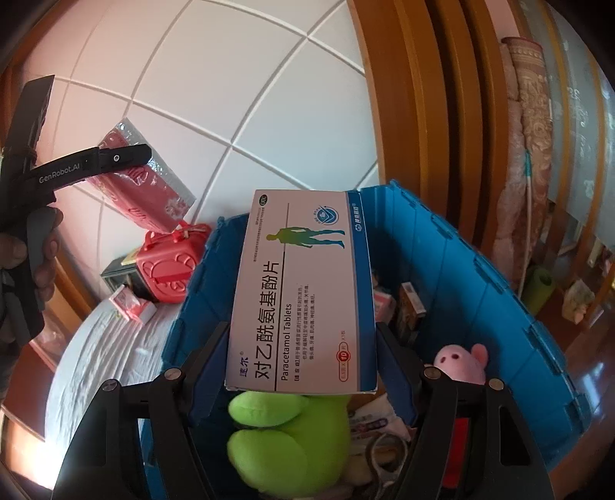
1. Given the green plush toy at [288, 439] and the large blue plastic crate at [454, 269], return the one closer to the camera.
the green plush toy
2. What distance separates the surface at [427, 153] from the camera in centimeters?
about 54.9 cm
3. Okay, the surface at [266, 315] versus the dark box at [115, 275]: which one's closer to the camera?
the surface at [266, 315]
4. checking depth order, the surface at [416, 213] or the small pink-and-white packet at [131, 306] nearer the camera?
the surface at [416, 213]
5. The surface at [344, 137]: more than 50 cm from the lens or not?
yes
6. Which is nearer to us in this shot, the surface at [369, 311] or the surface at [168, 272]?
the surface at [369, 311]
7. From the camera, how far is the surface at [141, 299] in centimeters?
about 73.8 cm
